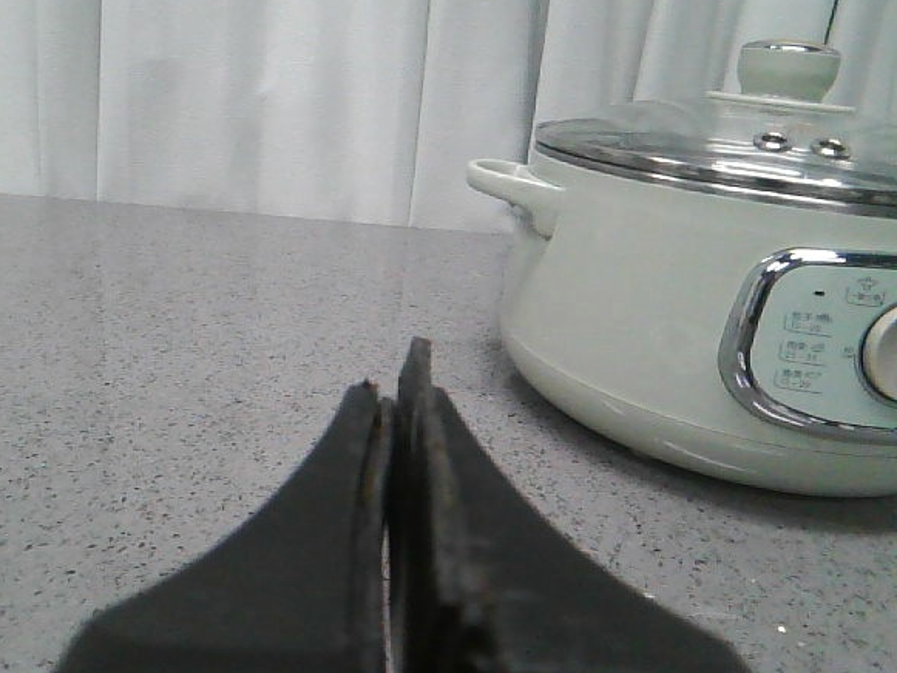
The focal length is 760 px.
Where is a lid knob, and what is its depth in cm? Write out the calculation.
Position in the image: (792, 70)
Edges: (785, 97), (792, 40)
Apparent span = sqrt((792 - 785)^2 + (97 - 40)^2) = 57 px
Physical span ≈ 2.7 cm
Distance from the camera = focal length * physical span / apparent span = 760 * 2.7 / 57 = 36.0 cm
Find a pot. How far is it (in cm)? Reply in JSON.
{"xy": [700, 306], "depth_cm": 30.6}
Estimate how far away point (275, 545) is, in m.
0.07
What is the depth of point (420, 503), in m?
0.09
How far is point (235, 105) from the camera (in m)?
0.76
